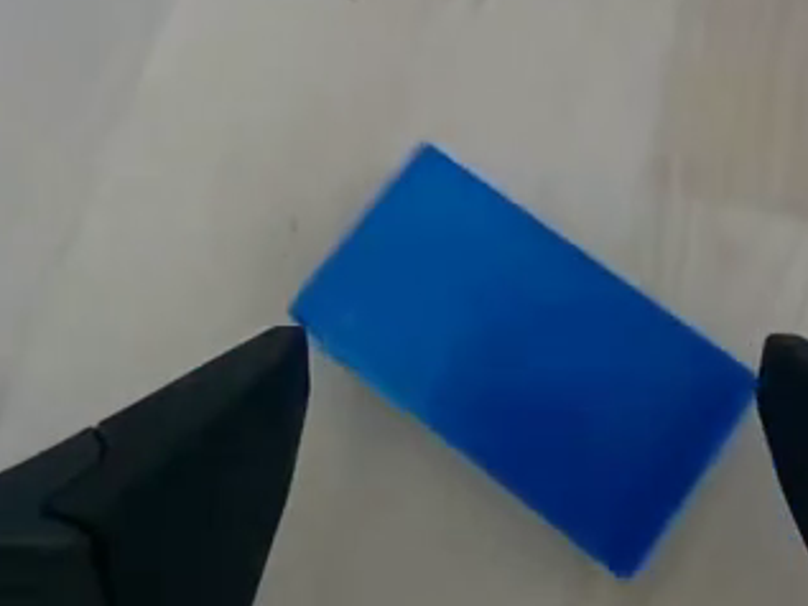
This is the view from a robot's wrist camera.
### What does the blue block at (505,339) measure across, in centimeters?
The blue block at (505,339): about 3.4 centimeters.

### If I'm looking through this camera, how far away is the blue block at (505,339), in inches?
The blue block at (505,339) sits about 4.7 inches away.

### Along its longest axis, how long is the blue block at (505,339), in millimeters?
I'd guess 60 millimeters.

